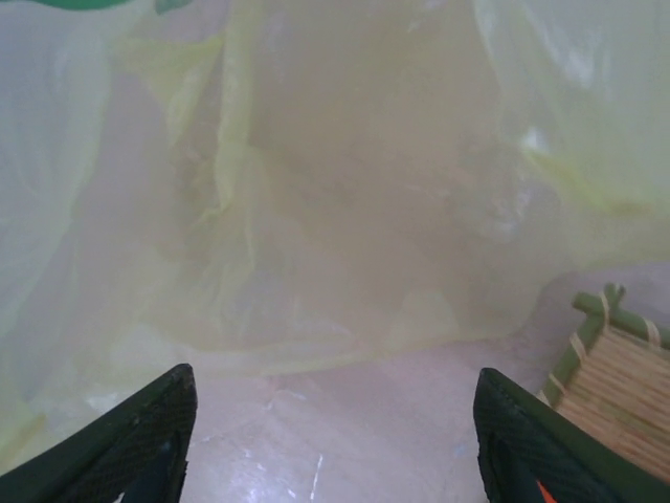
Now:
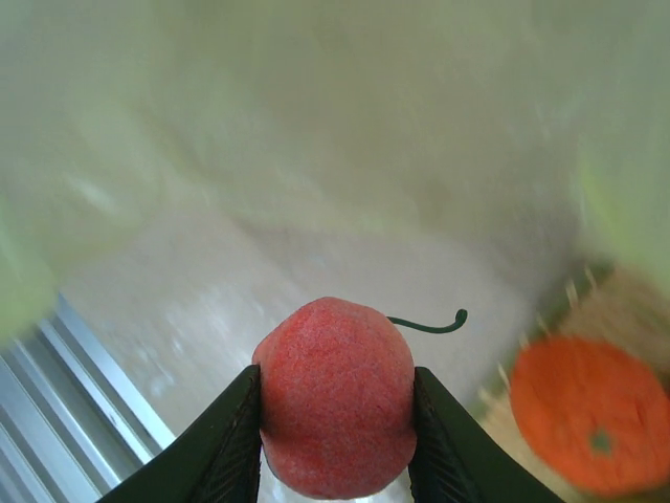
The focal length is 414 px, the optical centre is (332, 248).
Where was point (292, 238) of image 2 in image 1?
[275, 376]
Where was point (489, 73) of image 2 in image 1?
[432, 209]
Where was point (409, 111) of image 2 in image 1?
[369, 249]
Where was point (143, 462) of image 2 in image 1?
out of view
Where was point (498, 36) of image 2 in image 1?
[435, 179]
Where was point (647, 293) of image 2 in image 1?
[621, 395]
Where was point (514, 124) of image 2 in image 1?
[461, 247]
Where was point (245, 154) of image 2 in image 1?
[233, 303]
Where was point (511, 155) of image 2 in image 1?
[464, 275]
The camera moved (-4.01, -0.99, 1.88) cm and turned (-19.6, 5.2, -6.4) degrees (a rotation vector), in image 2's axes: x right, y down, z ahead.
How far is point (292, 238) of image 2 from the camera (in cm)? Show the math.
Same point in image 1: (275, 376)
Lens distortion: small
Without the rotation = (275, 376) rotated by (19.6, -5.2, 6.4) degrees = (233, 223)
Shift in x = 233 - 292 = -59 px
Pixels from centre = 233 - 332 = -99 px
Depth = (focal length * move right - pixels from centre * move ahead) / shift = (414 * (-4.01) - (-99) * 1.88) / (-59) = (-1660.14 - (-186.12)) / (-59) = -1474.02 / (-59) = 25.0 cm
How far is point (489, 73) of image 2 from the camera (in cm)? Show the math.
Same point in image 1: (432, 209)
Lens distortion: small
Without the rotation = (432, 209) rotated by (19.6, -5.2, 6.4) degrees = (412, 68)
Shift in x = 412 - 489 = -77 px
Pixels from centre = 412 - 332 = 80 px
Depth = (focal length * move right - pixels from centre * move ahead) / shift = (414 * (-4.01) - 80 * 1.88) / (-77) = (-1660.14 - 150.4) / (-77) = -1810.54 / (-77) = 23.5 cm
